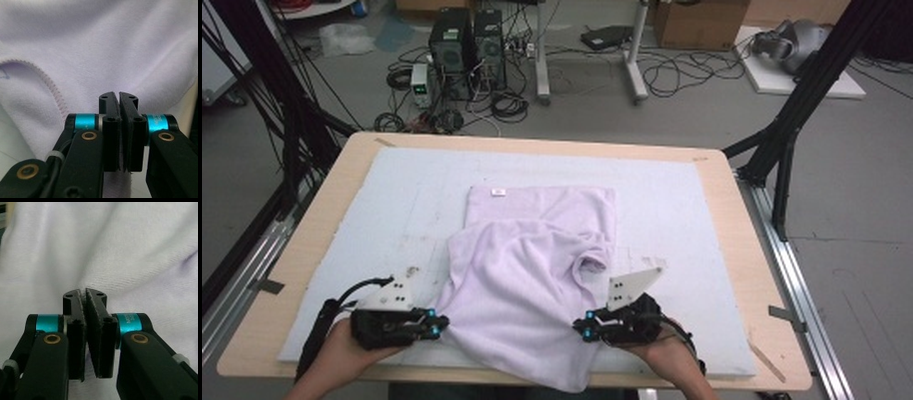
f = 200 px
### How far back from the lens is the cloth seen at (x=143, y=244)?
Options: 12 centimeters | 18 centimeters
18 centimeters

### Which one is more in the foreground, the point at (x=37, y=324) or the point at (x=72, y=300)?
Options: the point at (x=72, y=300) | the point at (x=37, y=324)
the point at (x=37, y=324)

### The point at (x=165, y=236) is how far from the camera?
Options: 30 centimeters | 11 centimeters | 18 centimeters
18 centimeters

### Please determine whether the point at (x=83, y=204) is closer to the camera than the point at (x=58, y=356).
Options: Yes | No
No

### Please identify which of the point at (x=72, y=209) and the point at (x=36, y=341) is nearest the camera.
Options: the point at (x=72, y=209) | the point at (x=36, y=341)
the point at (x=36, y=341)

